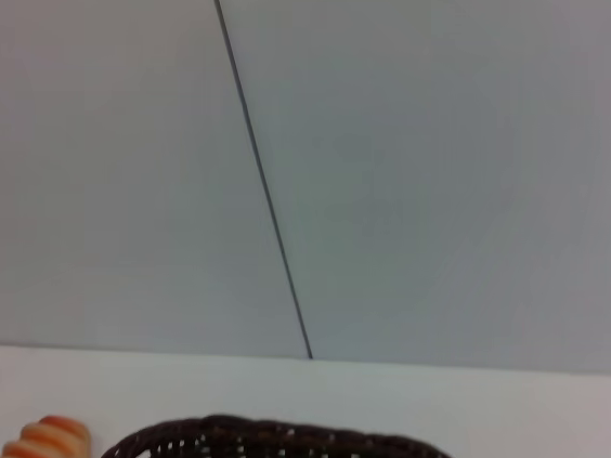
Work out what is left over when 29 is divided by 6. Dividing 29 by 6 leaves a remainder of 5.
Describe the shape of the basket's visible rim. The visible part of the rim is a wide, low curve that bends down at its ends.
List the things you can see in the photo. White surface, grey panels, dark woven basket, bread-like item
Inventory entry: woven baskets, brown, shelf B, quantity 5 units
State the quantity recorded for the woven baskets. 5 units
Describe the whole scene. A white surface runs along the bottom of the view, with plain grey panels behind it and a dark seam between them. The top of a dark brown woven basket shows at the bottom edge. An orange and cream ridged item that looks like bread is in the bottom left corner.
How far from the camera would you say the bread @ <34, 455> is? ~46.3 centimeters
